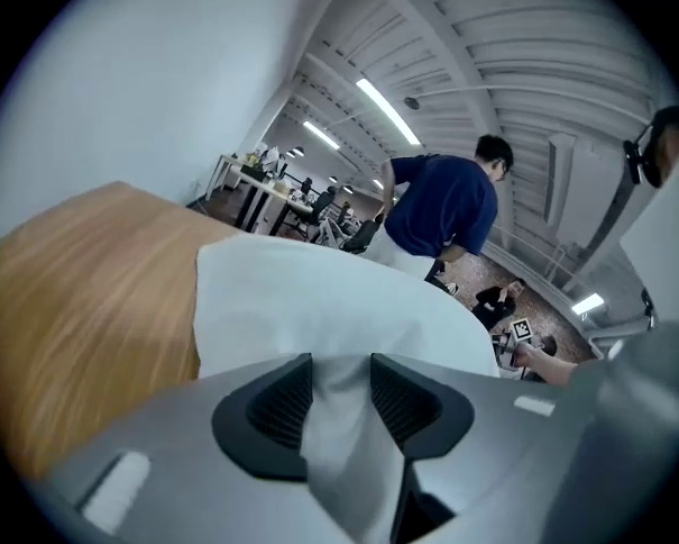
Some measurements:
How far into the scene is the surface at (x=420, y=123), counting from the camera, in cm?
218

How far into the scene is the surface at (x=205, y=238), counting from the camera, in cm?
28

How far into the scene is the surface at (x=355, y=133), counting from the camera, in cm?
369

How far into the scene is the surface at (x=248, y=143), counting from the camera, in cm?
275

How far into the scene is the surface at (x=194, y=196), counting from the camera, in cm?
166

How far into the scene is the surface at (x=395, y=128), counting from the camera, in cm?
280

